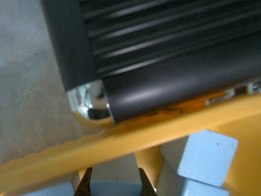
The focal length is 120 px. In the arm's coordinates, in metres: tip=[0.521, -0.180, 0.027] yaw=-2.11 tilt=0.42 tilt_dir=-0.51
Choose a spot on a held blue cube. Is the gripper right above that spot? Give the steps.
Held blue cube: pixel (115, 195)
Spot straight below the gripper: (113, 164)
Offset right in the picture ≈ 0.001 m
Offset up in the picture ≈ 0.010 m, after correcting for the viewing angle (in raw pixels, the point is below the landing spot)
Picture right, in the arm's axes = (cos(yaw), sin(yaw)) = (cos(-2.11), sin(-2.11)) = (-0.513, -0.858)
Picture up, in the arm's axes = (-sin(yaw), cos(yaw)) = (0.858, -0.513)
Move = offset right × picture right + offset up × picture up = 0.001 × (-0.513, -0.858) + 0.010 × (0.858, -0.513) = (0.008, -0.006) m
Target = tip + move = (0.521, -0.180) + (0.008, -0.006) = (0.529, -0.186) m
Length of the move = √(0.008² + (-0.006)²) = 0.010 m
Lined up (within 0.02 m)? 0.010 < 0.02, so yes
